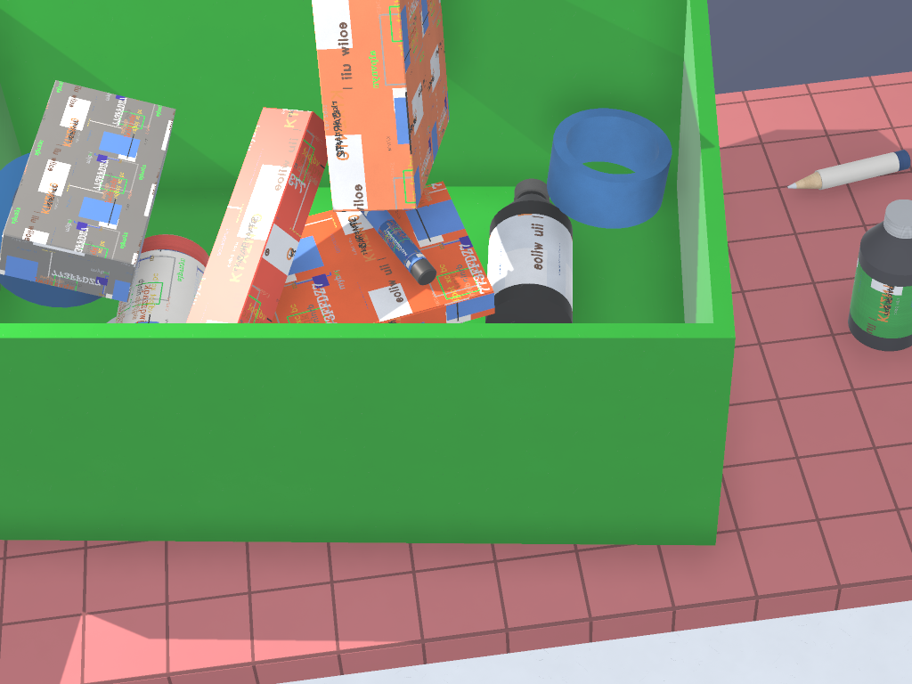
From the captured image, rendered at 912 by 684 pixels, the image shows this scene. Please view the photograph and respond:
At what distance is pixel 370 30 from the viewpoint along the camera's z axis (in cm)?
121.2

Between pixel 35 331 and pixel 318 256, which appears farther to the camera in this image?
pixel 318 256

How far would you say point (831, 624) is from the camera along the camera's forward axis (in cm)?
220.2

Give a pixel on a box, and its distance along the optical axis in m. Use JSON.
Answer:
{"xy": [263, 220], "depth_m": 1.250}

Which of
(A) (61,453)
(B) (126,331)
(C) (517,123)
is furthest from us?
(C) (517,123)

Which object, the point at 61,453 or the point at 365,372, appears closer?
the point at 365,372

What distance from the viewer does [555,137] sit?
145.1cm

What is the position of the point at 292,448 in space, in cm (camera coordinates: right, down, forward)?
(-11.3, 7.4, 124.1)

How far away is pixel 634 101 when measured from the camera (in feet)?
4.910

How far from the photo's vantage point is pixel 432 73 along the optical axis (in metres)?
1.368

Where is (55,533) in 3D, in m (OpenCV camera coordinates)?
(-0.297, 0.142, 1.326)

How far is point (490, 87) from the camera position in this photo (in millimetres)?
1492

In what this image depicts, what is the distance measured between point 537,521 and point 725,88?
695mm

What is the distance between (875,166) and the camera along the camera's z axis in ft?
5.082

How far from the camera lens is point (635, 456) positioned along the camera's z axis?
4.036ft

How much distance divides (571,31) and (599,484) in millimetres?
400

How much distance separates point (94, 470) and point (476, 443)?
274 mm

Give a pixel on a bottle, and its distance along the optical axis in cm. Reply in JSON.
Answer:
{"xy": [531, 259], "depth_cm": 140.9}

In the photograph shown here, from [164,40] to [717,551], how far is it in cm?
61.3
